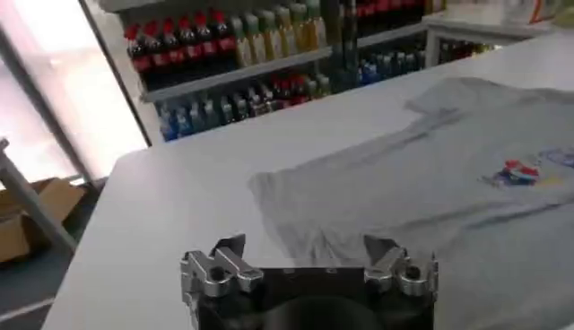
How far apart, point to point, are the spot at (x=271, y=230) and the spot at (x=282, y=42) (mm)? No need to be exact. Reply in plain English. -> The 3D distance between the spot at (x=271, y=230) and the spot at (x=282, y=42) comes to 1157 mm.
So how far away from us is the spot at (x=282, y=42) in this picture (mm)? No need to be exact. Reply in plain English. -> The range from the camera to the spot at (x=282, y=42) is 1329 mm.
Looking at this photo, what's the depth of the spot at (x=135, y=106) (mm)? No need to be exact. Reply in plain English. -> Measured from the camera, the spot at (x=135, y=106) is 1280 mm away.
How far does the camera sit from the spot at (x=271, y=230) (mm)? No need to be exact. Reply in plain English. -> Along the camera's viewing axis, the spot at (x=271, y=230) is 367 mm out.
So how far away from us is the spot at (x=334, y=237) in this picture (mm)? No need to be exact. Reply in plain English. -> The photo places the spot at (x=334, y=237) at a depth of 339 mm.
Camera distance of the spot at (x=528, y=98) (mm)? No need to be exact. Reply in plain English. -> Measured from the camera, the spot at (x=528, y=98) is 525 mm away.
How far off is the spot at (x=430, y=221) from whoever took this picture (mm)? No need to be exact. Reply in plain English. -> The spot at (x=430, y=221) sits 332 mm from the camera.
